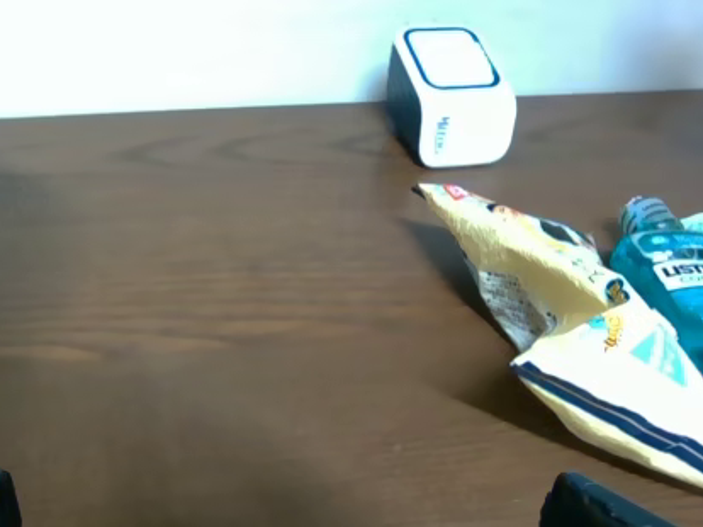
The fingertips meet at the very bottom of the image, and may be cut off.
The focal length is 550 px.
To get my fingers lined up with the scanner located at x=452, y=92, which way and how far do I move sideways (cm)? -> Probably 14.5 cm right.
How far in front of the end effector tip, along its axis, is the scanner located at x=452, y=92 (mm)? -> 417 mm along the approach axis.
